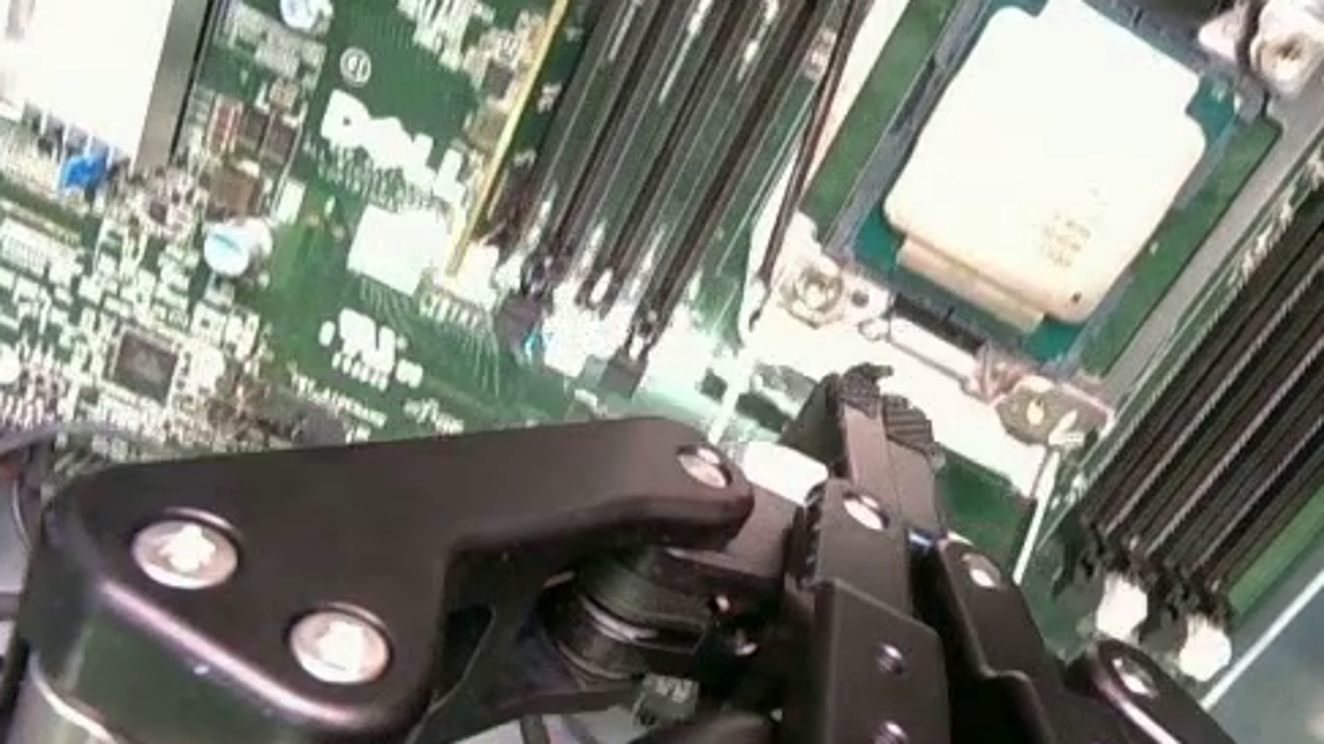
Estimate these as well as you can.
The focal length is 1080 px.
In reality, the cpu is 4.2cm wide.
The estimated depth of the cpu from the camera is 18.0cm.
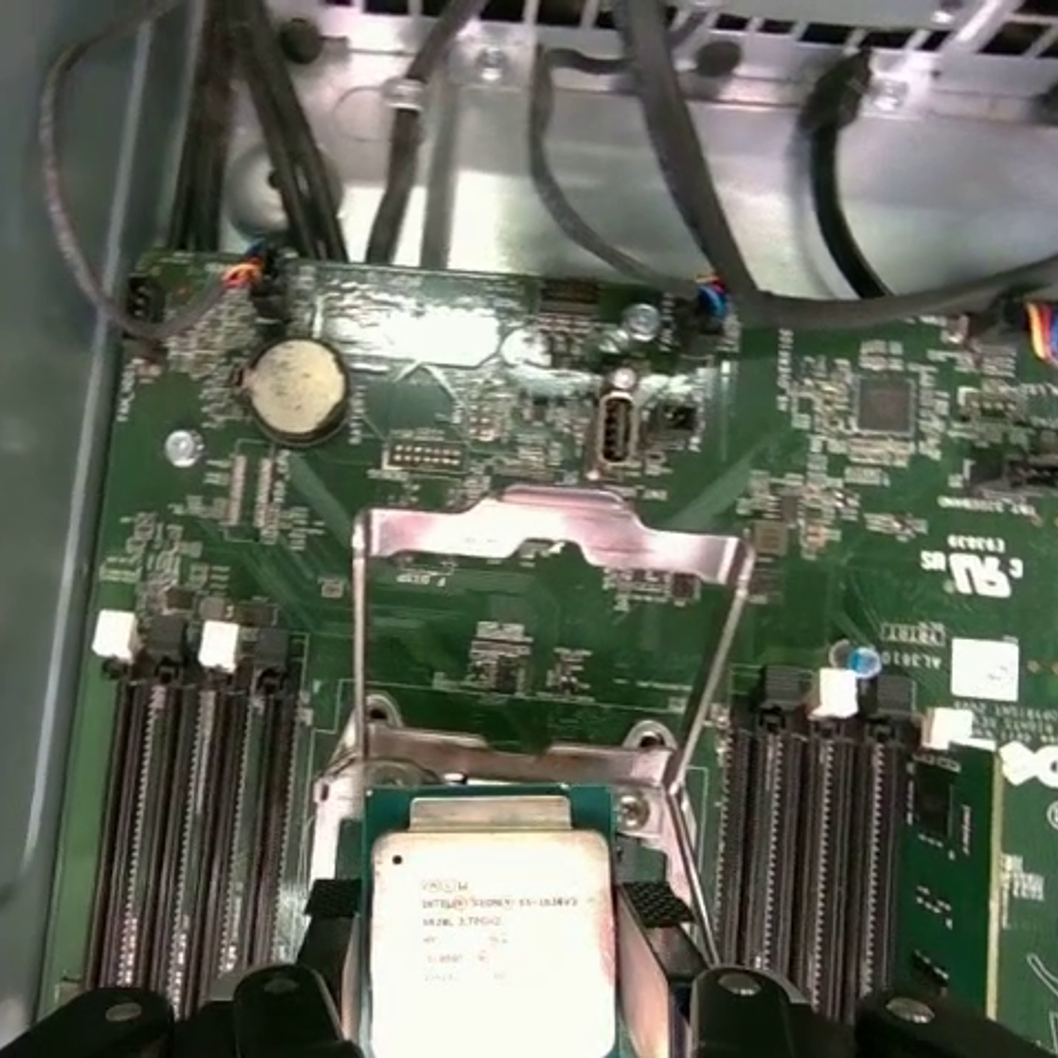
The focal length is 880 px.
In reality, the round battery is 2.1cm wide.
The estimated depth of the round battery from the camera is 18.0cm.
